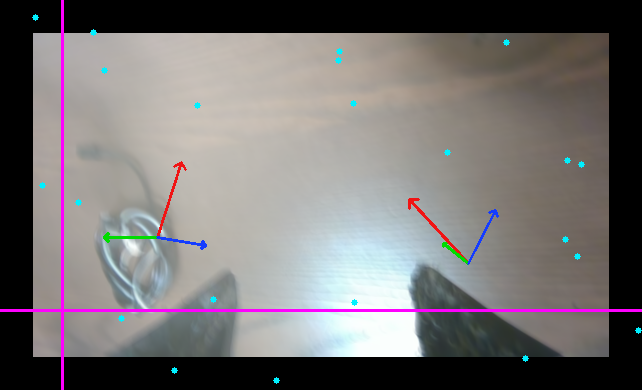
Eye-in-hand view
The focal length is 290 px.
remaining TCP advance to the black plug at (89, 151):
25.7 cm
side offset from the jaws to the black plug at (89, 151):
27.2 cm to the left
